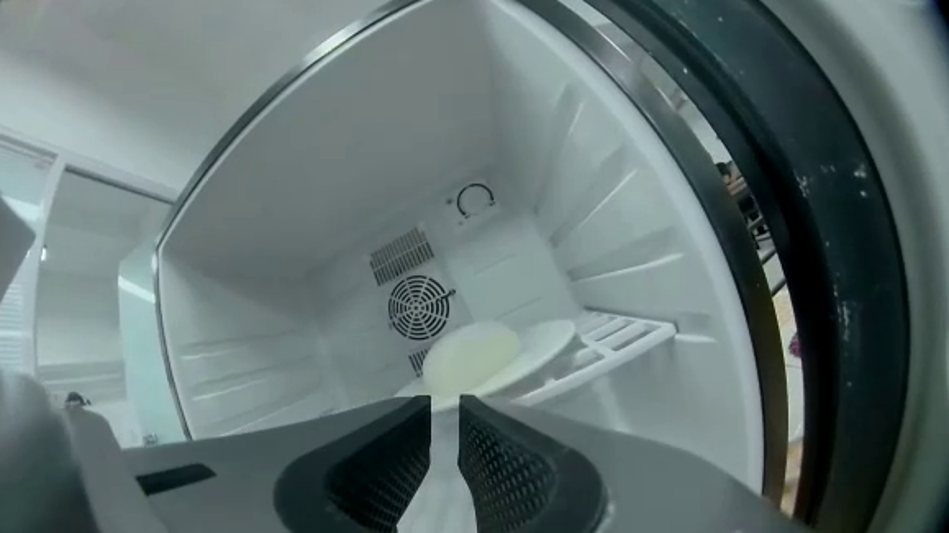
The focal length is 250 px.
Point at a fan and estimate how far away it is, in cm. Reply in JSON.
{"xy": [417, 307], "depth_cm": 31.0}
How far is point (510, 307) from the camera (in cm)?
28.1
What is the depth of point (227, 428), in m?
0.174
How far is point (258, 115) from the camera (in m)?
0.140
